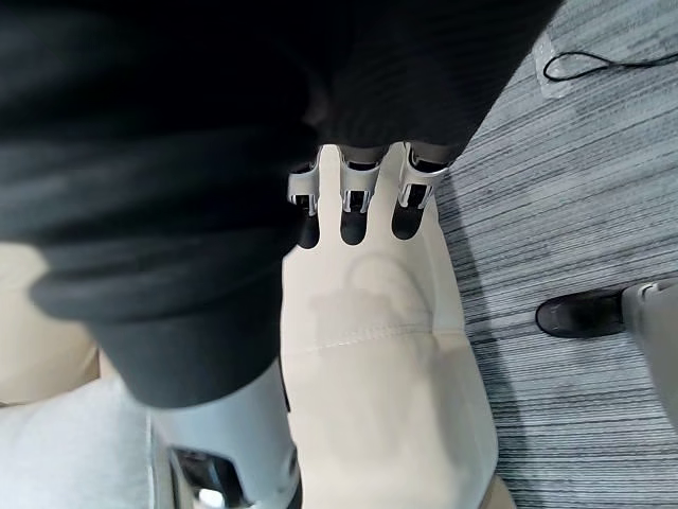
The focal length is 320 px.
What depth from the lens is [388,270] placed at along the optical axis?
0.341m

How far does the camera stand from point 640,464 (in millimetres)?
447

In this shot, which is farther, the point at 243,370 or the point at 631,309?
the point at 631,309

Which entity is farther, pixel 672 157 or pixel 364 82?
pixel 672 157

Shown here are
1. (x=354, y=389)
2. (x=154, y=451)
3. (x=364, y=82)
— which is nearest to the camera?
(x=364, y=82)

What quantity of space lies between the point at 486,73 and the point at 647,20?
728 mm

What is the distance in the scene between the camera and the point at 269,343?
0.074m

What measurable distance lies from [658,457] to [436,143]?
2.062ft

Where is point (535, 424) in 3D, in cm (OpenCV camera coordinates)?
(33.2, 25.6, 51.9)

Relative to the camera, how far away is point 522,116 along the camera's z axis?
57.6 centimetres

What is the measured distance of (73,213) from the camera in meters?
0.045

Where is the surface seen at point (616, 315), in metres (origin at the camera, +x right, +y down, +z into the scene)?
(0.417, 0.071, 0.465)

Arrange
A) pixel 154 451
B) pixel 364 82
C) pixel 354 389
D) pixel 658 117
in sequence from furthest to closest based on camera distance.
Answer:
pixel 658 117
pixel 154 451
pixel 354 389
pixel 364 82

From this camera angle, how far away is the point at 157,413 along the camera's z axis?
0.069 meters

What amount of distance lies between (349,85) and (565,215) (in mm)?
599

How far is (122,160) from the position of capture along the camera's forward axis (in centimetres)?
4.2

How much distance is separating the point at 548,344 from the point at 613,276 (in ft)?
0.457

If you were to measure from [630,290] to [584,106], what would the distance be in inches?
12.13

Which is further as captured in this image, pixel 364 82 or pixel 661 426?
pixel 661 426

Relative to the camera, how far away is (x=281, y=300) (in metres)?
0.074

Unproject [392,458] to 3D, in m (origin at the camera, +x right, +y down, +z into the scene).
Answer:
(0.057, 0.178, 0.297)

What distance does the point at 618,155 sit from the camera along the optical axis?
496 mm

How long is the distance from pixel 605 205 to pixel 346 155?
56.2cm
